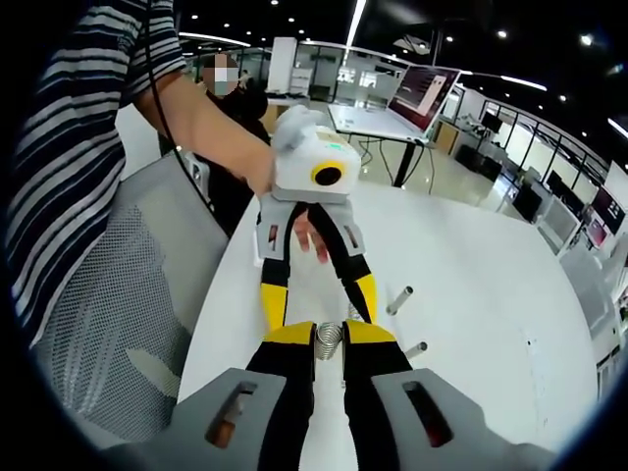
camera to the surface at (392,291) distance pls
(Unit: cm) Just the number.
30.0

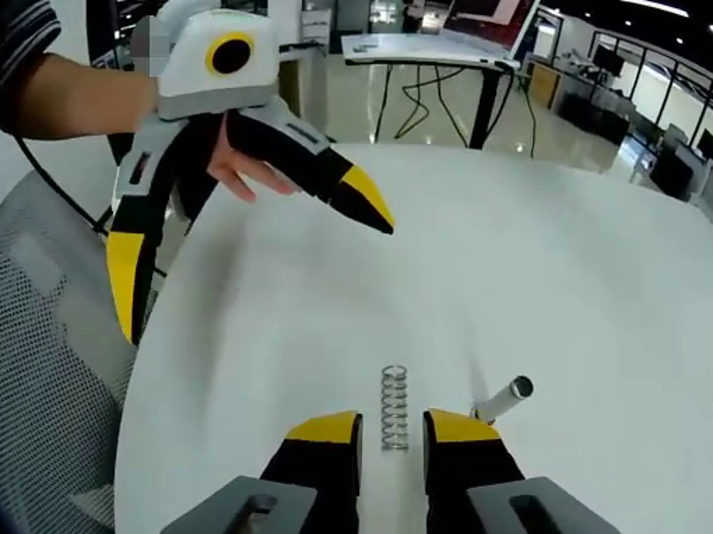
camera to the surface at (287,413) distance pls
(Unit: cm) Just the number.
16.1

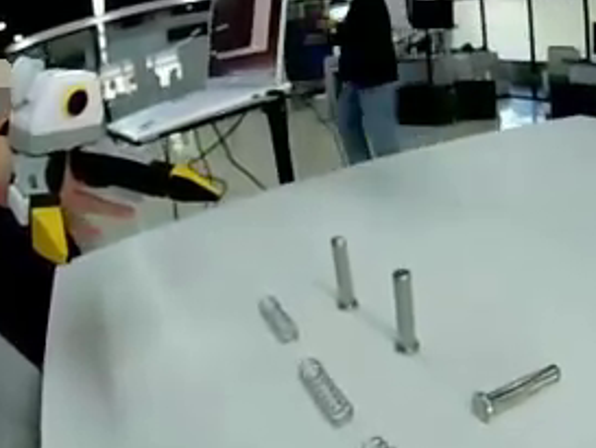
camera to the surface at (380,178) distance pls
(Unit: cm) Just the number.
70.6

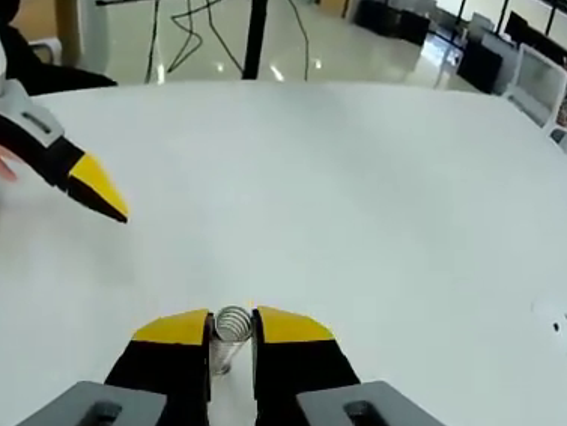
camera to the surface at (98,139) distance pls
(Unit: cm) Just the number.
29.5

